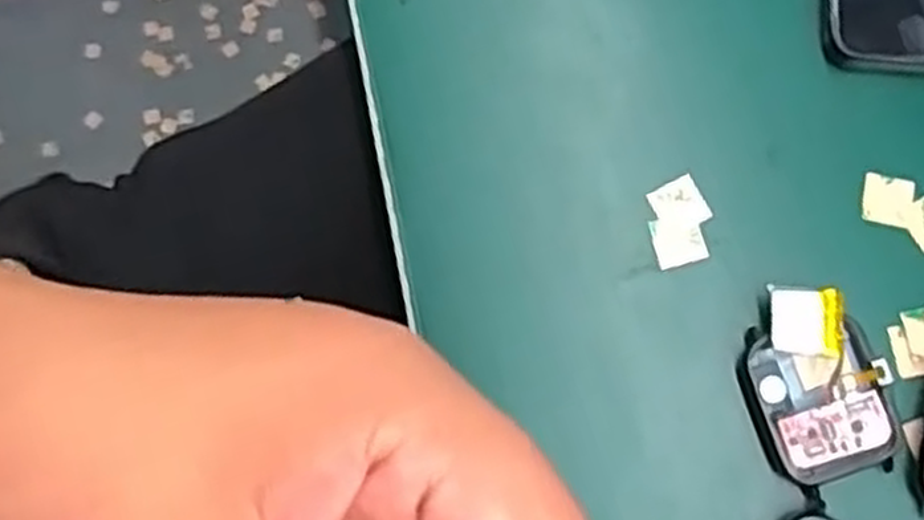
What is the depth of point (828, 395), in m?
0.28
